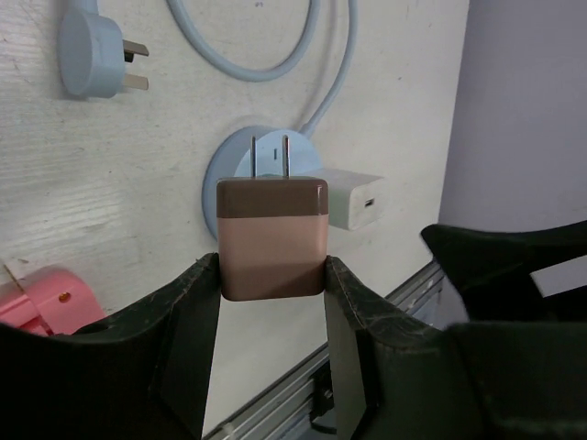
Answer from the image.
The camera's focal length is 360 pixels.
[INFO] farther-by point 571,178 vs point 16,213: 345 millimetres.
